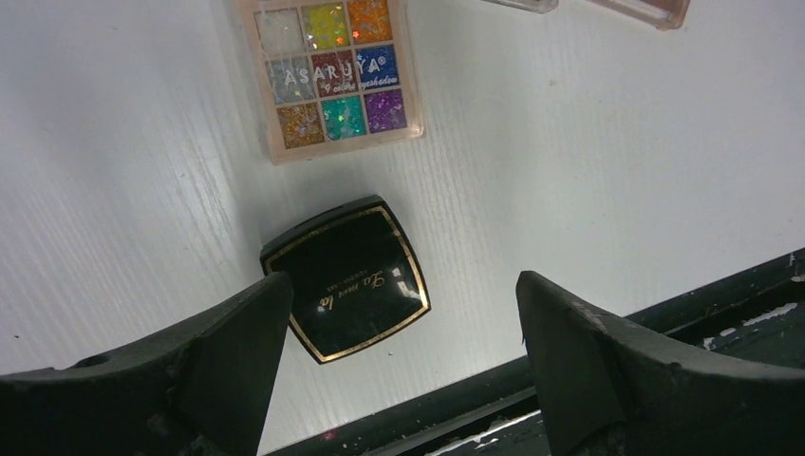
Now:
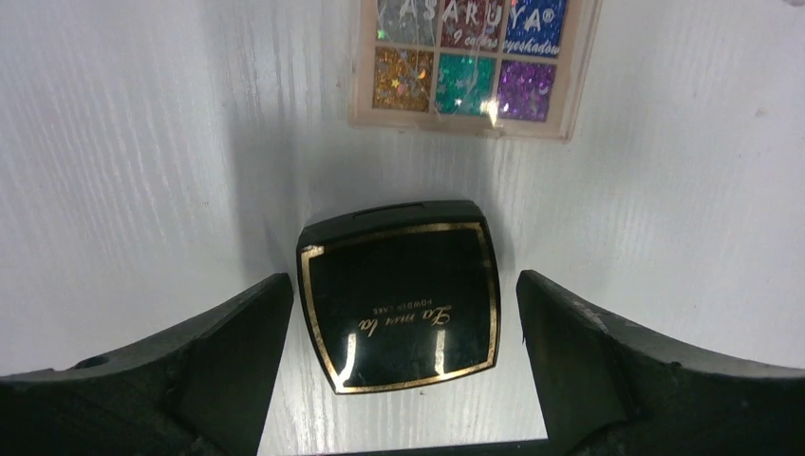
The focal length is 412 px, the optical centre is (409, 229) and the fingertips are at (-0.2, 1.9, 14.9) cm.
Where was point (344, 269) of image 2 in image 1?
[296, 263]
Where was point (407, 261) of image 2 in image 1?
[339, 247]
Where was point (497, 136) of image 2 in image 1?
[377, 144]
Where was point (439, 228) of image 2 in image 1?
[354, 216]
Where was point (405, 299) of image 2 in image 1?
[347, 274]
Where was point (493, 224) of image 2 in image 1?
[395, 205]
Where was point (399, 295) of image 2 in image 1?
[342, 273]
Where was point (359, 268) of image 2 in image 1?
[307, 260]
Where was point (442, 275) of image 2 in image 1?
[368, 249]
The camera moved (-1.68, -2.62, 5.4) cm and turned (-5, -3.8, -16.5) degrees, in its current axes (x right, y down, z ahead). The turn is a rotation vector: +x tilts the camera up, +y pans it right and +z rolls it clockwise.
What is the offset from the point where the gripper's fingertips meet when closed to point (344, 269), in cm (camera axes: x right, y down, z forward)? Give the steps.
Same point in image 1: (296, 263)
Lens distortion: small
With the camera's turn undone = (296, 263) rotated by (5, 3.8, 16.5) degrees = (325, 198)
Parallax in y = 198 - 269 = -71 px
Pixels from centre = 198 - 229 = -31 px
Depth = (focal length * move down - pixels from centre * move ahead) / parallax = (412 * (-2.62) - (-31) * 5.4) / (-71) = (-1079.44 - (-167.4)) / (-71) = -912.04 / (-71) = 12.8 cm
Right of the camera = (x - centre x) * depth / focal length = (344 - 409) * 12.8 / 412 = -2.0 cm
Down from the camera = (y - centre y) * depth / focal length = (269 - 229) * 12.8 / 412 = 1.2 cm
From the fingertips = (right, down, depth) - fingertips = (-2.0, 1.2, 12.8) - (-0.2, 1.9, 14.9) = (-1.8, -0.7, -2.1) cm
If I closed now, would that point be between the fingertips? no
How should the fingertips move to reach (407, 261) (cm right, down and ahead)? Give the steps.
Same point in image 1: (339, 247)
Lens distortion: small
With the camera's turn undone = (339, 247) rotated by (5, 3.8, 16.5) degrees = (369, 195)
Parallax in y = 195 - 261 = -66 px
Pixels from centre = 195 - 229 = -34 px
Depth = (focal length * move down - pixels from centre * move ahead) / parallax = (412 * (-2.62) - (-34) * 5.4) / (-66) = (-1079.44 - (-183.6)) / (-66) = -895.84 / (-66) = 13.6 cm
Right of the camera = (x - centre x) * depth / focal length = (407 - 409) * 13.6 / 412 = -0.1 cm
Down from the camera = (y - centre y) * depth / focal length = (261 - 229) * 13.6 / 412 = 1.1 cm
From the fingertips = (right, down, depth) - fingertips = (-0.1, 1.1, 13.6) - (-0.2, 1.9, 14.9) = (0.1, -0.8, -1.3) cm
If I closed now, would that point be between the fingertips? maybe
